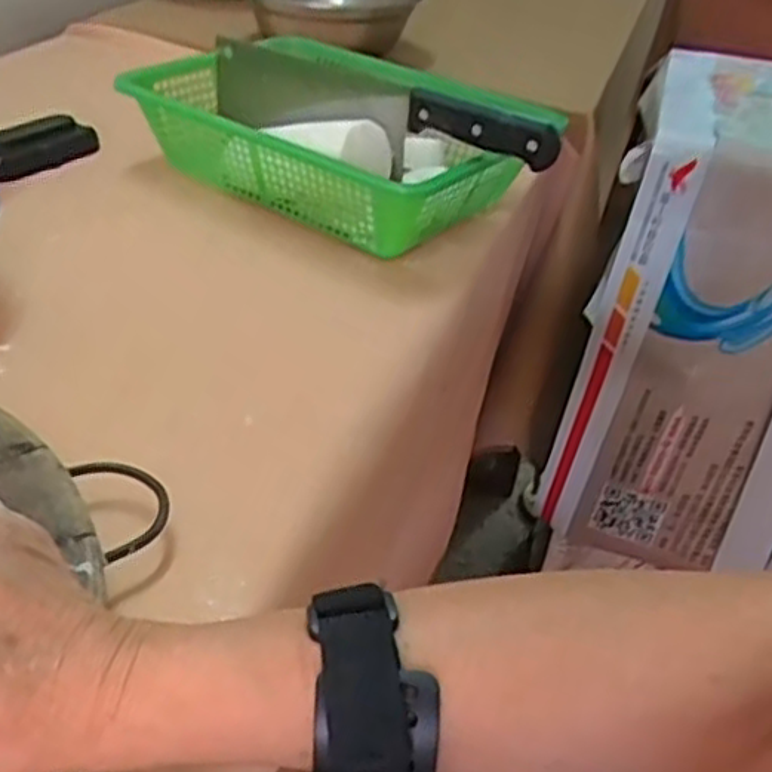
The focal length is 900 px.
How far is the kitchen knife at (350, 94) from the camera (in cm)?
67.6
